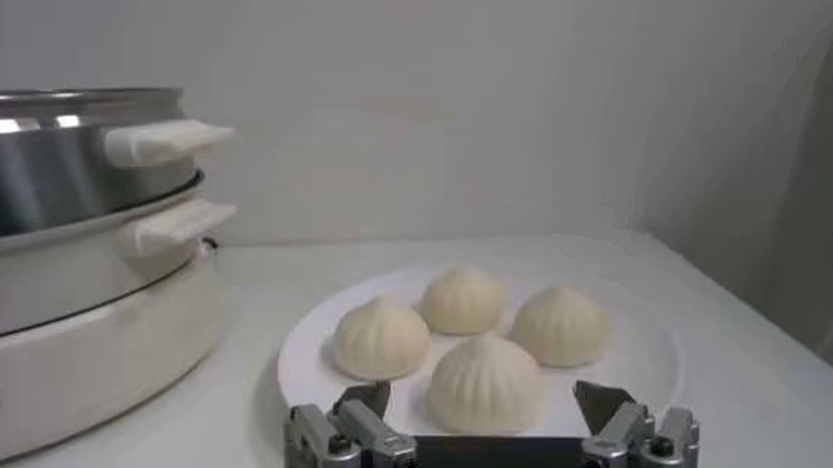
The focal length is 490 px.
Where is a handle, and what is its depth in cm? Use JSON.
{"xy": [150, 144], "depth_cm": 30.0}
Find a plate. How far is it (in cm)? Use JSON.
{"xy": [639, 364], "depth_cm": 39.3}
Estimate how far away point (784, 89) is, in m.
0.673
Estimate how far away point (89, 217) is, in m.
0.296
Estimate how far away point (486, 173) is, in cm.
68.8
